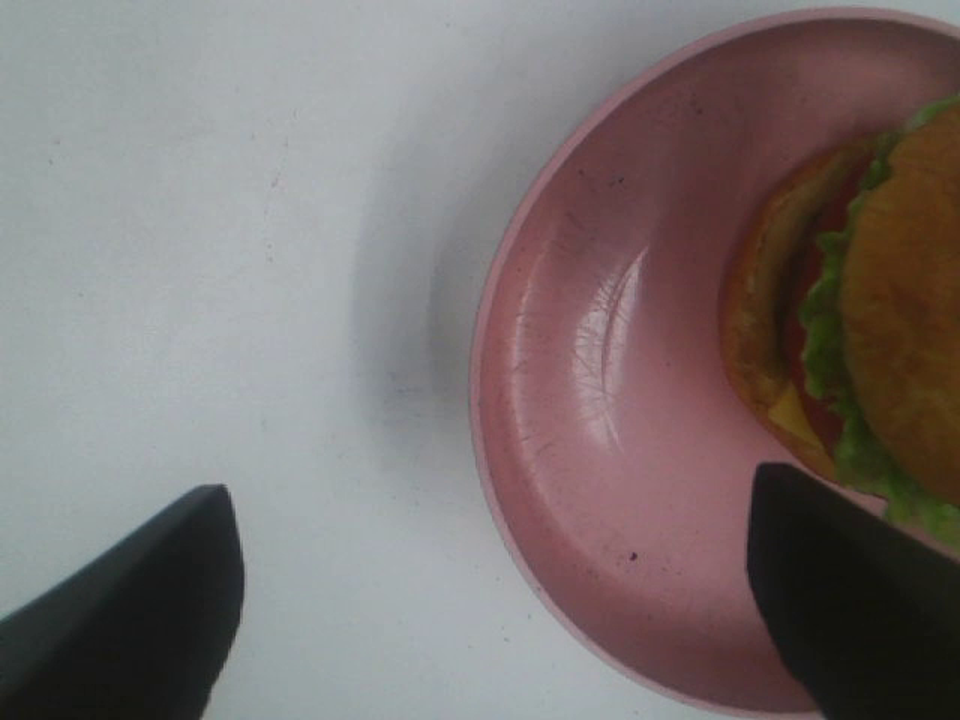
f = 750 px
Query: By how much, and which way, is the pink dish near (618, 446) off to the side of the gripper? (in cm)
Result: right: 4.7cm
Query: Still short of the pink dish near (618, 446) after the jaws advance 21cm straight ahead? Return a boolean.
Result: false
